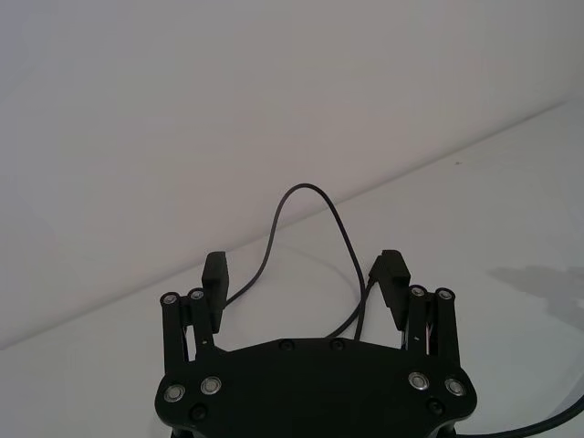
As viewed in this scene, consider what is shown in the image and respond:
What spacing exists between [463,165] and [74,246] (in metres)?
0.543

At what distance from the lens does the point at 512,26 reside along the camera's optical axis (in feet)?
1.887

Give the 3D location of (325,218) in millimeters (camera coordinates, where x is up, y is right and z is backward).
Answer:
(3, 47, -492)

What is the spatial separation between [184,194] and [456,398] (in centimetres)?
36.0

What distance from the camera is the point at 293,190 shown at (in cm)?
48.2

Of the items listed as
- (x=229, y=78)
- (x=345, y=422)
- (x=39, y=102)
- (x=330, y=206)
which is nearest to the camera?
(x=345, y=422)

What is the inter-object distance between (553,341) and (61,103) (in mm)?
454

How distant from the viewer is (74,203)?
13.70 inches

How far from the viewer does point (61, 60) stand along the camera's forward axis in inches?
11.99

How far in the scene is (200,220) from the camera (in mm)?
428

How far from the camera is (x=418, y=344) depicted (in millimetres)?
127

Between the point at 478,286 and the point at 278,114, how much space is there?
11.39 inches

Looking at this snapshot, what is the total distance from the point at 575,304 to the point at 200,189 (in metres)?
0.380

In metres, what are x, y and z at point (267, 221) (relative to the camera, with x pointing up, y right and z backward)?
(-0.001, -0.031, -0.484)

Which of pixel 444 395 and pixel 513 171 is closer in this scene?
pixel 444 395

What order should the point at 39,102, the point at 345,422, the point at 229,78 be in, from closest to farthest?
the point at 345,422, the point at 39,102, the point at 229,78

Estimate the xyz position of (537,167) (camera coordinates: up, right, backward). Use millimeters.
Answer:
(77, 360, -518)

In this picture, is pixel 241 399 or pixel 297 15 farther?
pixel 297 15

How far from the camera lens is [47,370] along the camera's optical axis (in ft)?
1.103

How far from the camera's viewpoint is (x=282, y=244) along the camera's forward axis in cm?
46.2

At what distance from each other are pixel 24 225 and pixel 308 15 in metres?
0.364

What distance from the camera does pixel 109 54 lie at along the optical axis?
322 mm
